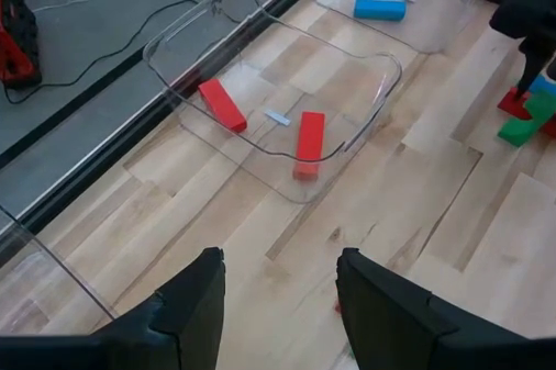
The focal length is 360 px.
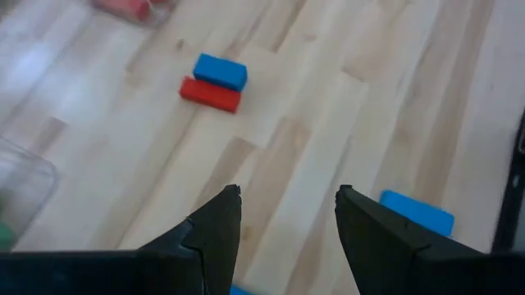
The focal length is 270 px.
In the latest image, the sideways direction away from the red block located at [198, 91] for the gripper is right.
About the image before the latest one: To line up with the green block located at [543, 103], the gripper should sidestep right.
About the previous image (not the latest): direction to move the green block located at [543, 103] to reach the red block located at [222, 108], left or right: left
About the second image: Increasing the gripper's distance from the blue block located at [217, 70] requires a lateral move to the right.
